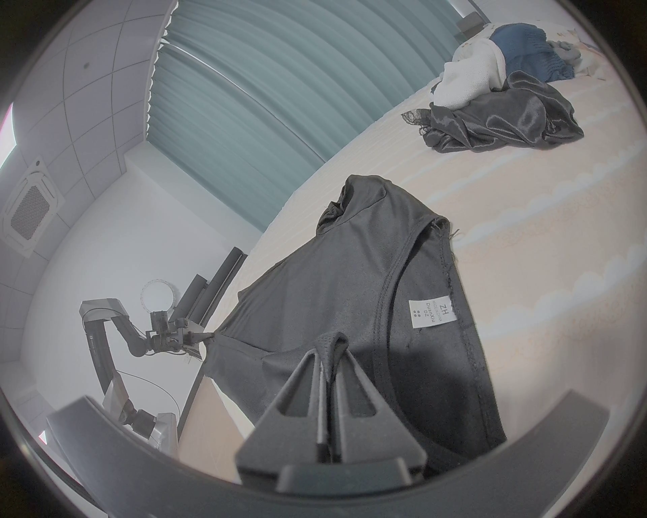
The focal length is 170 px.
How much distance separates the camera from the spot at pixel (193,314), in m? Tell me briefly.
Answer:
The camera sees the spot at pixel (193,314) at a depth of 1.80 meters.
How much distance separates the camera from the spot at pixel (429,145), in m? Tell me briefly.
Answer:
The camera sees the spot at pixel (429,145) at a depth of 0.23 meters.
How much distance separates the camera from the spot at pixel (207,115), in m? Tell me briefly.
Answer:
The camera sees the spot at pixel (207,115) at a depth of 1.30 meters.
How much distance separates the camera from the spot at pixel (219,169), in m? Tell me briefly.
Answer:
The camera sees the spot at pixel (219,169) at a depth of 1.84 meters.
How much distance separates the camera from the spot at pixel (197,361), in m? Tell me briefly.
Answer:
The camera sees the spot at pixel (197,361) at a depth of 1.81 meters.
How much distance separates the camera from the spot at pixel (299,125), in m? Tell me briefly.
Answer:
The camera sees the spot at pixel (299,125) at a depth of 1.35 meters.
How far from the camera would you say the spot at pixel (465,323) is, in m? Tell me briefly.
Answer:
Measured from the camera, the spot at pixel (465,323) is 0.09 meters away.
